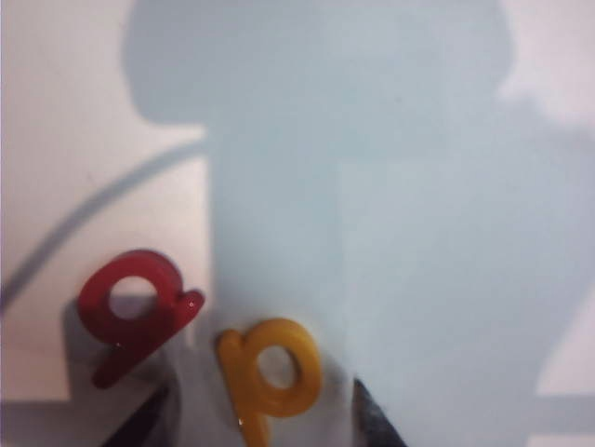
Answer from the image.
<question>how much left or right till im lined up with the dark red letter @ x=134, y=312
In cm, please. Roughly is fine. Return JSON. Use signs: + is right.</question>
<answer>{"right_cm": -3}</answer>
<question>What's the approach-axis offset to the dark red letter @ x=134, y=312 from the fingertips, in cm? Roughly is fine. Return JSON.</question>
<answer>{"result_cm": 1}</answer>
